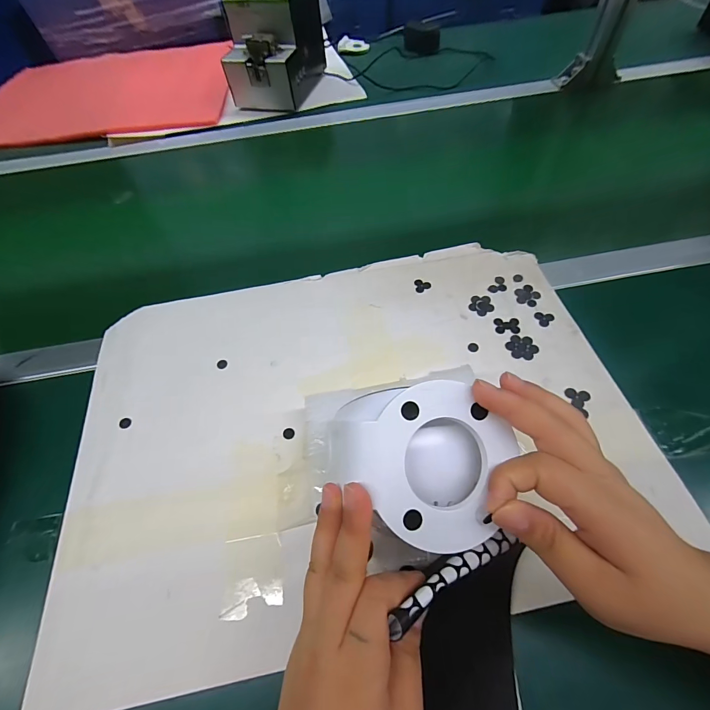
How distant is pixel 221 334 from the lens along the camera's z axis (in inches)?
15.11

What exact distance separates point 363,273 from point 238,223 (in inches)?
43.70

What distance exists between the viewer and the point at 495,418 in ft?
0.639

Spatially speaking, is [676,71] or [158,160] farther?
[158,160]

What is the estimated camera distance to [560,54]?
0.844 meters

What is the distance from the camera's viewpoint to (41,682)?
0.799 feet

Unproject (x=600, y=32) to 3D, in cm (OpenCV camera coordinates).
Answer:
(40.8, -53.6, 59.4)

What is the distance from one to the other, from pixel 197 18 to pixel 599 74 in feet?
2.987

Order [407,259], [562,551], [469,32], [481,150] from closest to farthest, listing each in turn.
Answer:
[562,551]
[407,259]
[469,32]
[481,150]

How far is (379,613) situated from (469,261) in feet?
1.192

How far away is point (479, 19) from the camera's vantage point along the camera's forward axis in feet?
3.151

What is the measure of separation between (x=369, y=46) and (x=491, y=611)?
105.3 centimetres

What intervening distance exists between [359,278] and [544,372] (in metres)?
0.218

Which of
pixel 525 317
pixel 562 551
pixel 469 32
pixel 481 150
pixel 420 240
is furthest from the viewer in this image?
pixel 420 240

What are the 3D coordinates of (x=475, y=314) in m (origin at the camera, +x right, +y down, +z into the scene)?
(0.130, -0.043, 0.384)

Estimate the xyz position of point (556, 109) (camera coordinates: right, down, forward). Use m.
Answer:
(0.436, -0.532, 0.772)

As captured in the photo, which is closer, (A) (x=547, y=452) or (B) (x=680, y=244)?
(A) (x=547, y=452)

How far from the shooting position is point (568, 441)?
178 millimetres

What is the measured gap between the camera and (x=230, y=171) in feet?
3.998

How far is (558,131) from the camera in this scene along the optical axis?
2.559 ft

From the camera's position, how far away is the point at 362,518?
0.569 ft

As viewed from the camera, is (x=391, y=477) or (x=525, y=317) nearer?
(x=391, y=477)

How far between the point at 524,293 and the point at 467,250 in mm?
83
